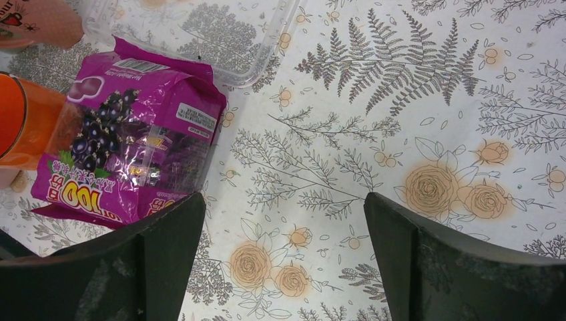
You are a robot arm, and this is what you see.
<question>Judging by the image, how wide do you think the snack bag is?
A: 13.2 centimeters B: 23.8 centimeters</question>
<answer>A</answer>
<question>distance from camera to the snack bag?
A: 22.9 centimeters B: 40.8 centimeters</question>
<answer>A</answer>
